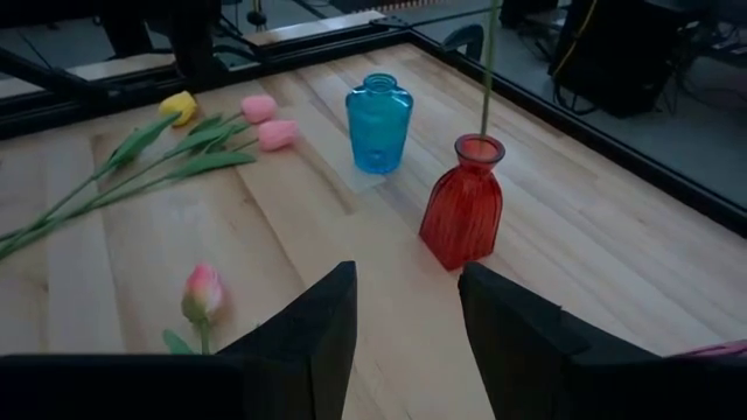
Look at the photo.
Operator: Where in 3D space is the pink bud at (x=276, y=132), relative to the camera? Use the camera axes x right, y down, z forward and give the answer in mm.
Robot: (-118, -92, 441)
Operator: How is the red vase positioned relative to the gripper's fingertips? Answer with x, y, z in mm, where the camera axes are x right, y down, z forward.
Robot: (57, -24, 183)
